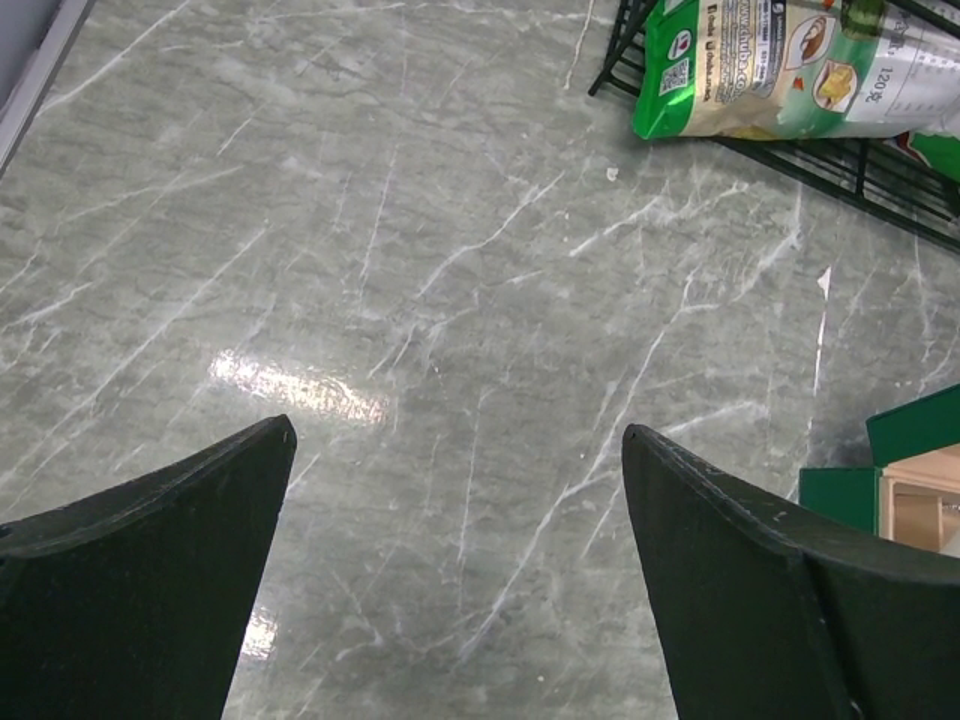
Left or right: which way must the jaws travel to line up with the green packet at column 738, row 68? right
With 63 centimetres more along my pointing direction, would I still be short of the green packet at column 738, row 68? no
